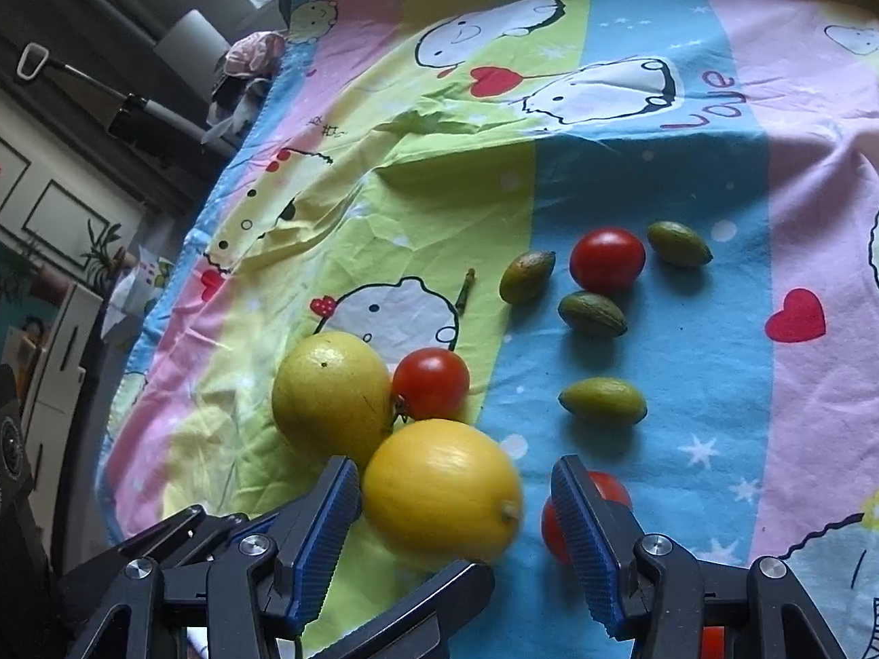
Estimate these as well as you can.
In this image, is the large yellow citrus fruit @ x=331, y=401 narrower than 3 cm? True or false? false
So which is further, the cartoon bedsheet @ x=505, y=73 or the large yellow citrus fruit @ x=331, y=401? the cartoon bedsheet
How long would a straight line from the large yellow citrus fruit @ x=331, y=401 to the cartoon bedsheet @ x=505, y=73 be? 27.5 cm
